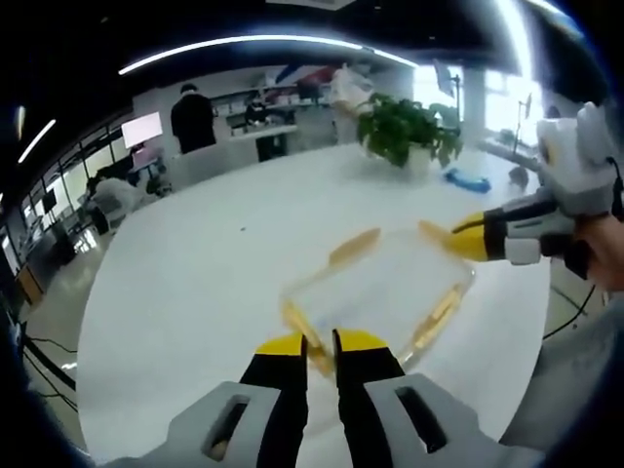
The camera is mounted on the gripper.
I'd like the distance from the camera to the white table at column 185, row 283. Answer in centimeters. 32.4 centimeters
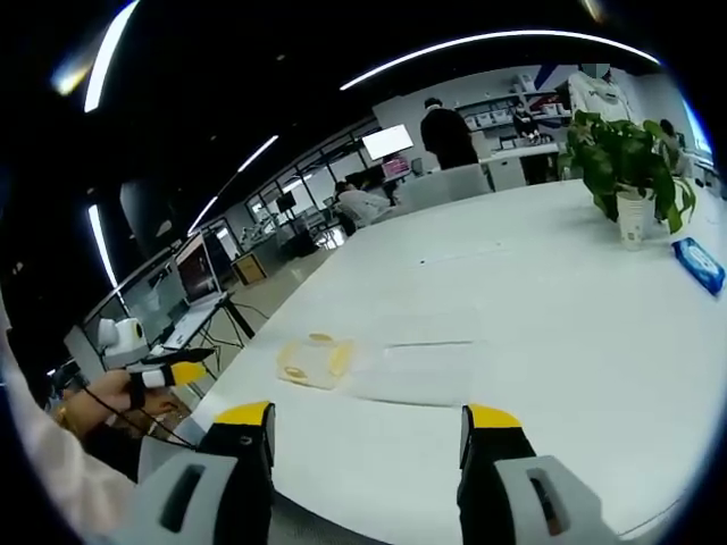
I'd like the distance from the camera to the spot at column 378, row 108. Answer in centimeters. 361.2 centimeters
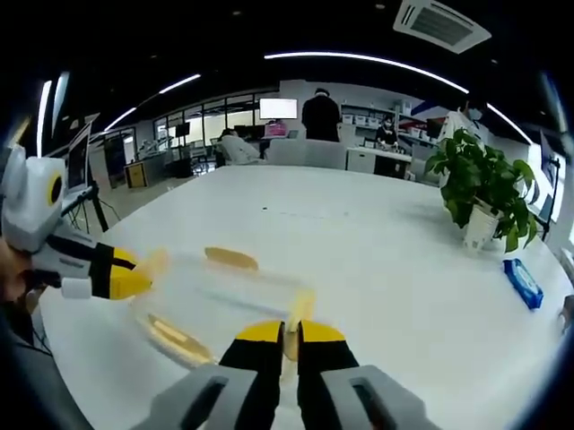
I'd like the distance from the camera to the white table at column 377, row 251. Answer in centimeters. 32.9 centimeters
